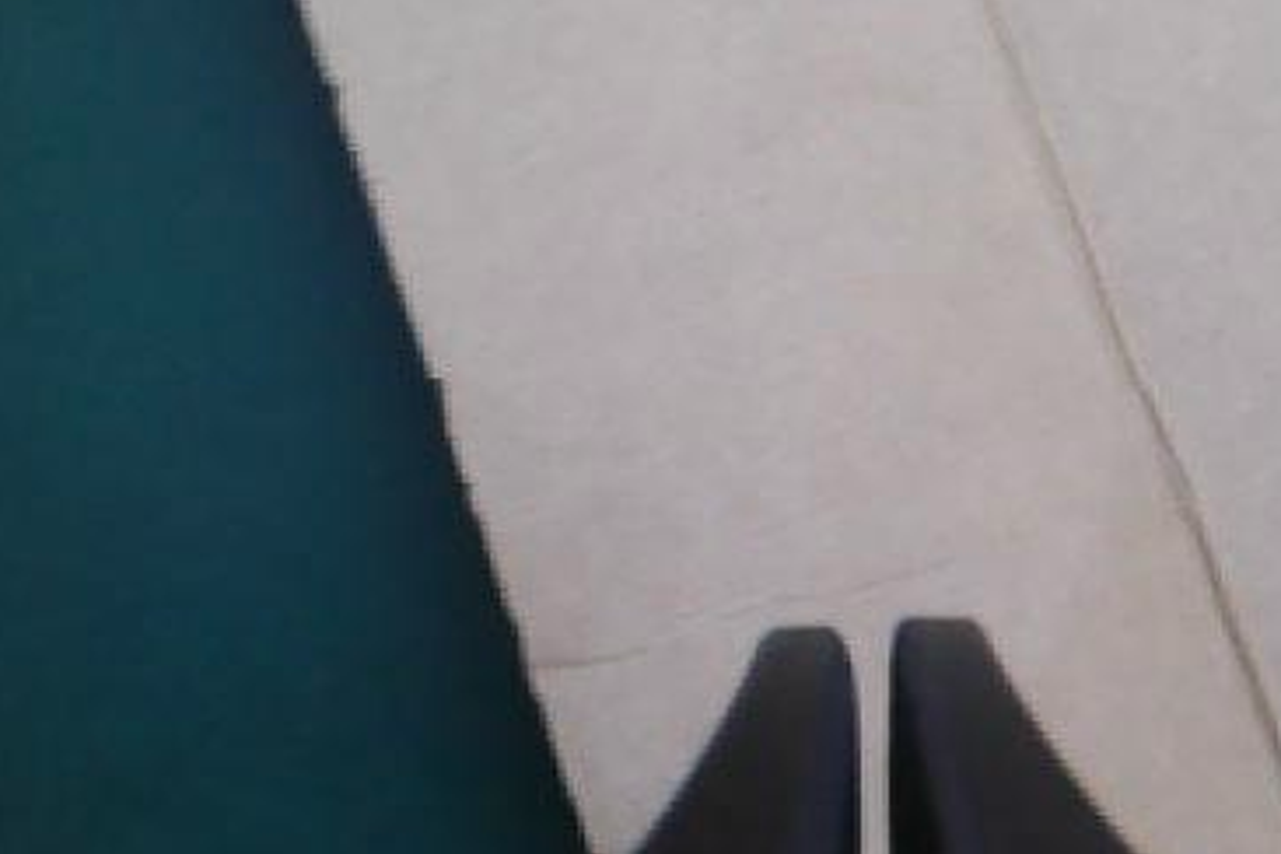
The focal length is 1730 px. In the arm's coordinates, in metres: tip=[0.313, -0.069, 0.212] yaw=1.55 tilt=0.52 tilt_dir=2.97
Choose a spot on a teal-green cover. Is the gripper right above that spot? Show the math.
Teal-green cover: at (159, 813)
Spot straight below the gripper: (791, 655)
Error right in the picture ~ -0.092 m
Error up in the picture ~ -0.019 m
Picture right, in the arm's axes = (cos(yaw), sin(yaw)) = (cos(1.55), sin(1.55)) = (0.021, 1.000)
Picture up, in the arm's axes = (-sin(yaw), cos(yaw)) = (-1.000, 0.021)
Move = error right * picture right + error up * picture up = -0.092 * (0.021, 1.000) + (-0.019) * (-1.000, 0.021) = (0.017, -0.092) m
Target = tip + move = (0.313, -0.069) + (0.017, -0.092) = (0.330, -0.161) m
Distance to move = sqrt(0.017**2 + (-0.092)**2) = 0.094 m
Lined up (within 0.02 m)? 0.094 >= 0.02, so no
